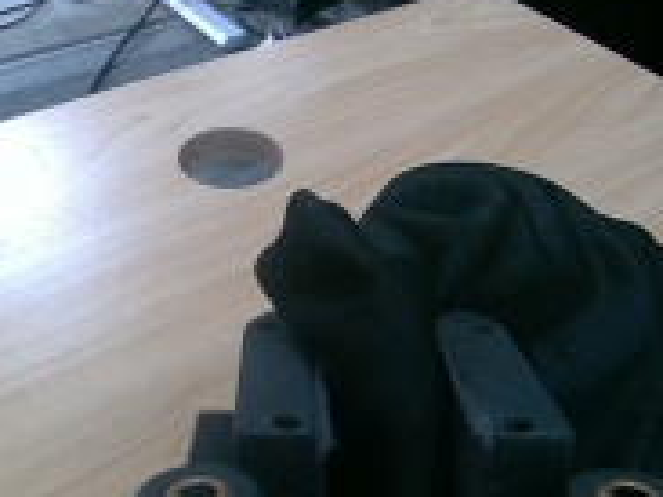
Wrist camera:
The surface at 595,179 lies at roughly 15.0 inches from the camera.
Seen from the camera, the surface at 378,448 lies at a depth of 3.5 inches.
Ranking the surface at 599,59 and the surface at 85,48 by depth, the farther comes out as the surface at 85,48.
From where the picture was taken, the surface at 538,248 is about 4.4 inches away.
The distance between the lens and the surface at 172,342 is 11.2 inches.
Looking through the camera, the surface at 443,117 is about 16.3 inches away.
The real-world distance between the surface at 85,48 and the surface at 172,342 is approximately 64.2 inches.
